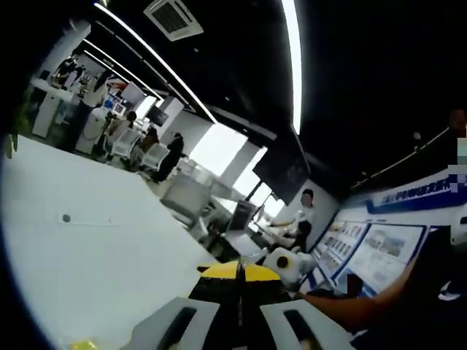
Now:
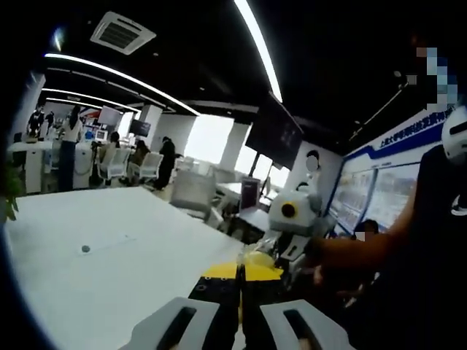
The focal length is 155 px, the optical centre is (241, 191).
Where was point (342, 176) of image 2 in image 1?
[334, 222]
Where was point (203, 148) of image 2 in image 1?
[209, 156]
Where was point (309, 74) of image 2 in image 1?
[332, 115]
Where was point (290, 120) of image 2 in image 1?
[301, 157]
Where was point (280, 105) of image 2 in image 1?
[296, 138]
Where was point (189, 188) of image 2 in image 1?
[184, 191]
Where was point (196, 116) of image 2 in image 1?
[213, 123]
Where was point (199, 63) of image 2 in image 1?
[233, 73]
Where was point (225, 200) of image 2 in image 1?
[214, 213]
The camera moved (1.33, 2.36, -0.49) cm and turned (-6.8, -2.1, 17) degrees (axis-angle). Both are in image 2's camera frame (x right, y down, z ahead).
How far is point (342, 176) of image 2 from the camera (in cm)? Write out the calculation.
In image 1: (334, 222)
Lens distortion: too large to triangulate
Depth ~ 346.8 cm
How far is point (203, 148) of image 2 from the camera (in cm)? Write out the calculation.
In image 1: (209, 156)
Lens distortion: small
Without the rotation = (209, 156) rotated by (6.8, 2.1, -17) degrees = (202, 147)
Disparity in x = 202 - 203 = -1 px, too small to triangulate
Depth ~ 526.4 cm
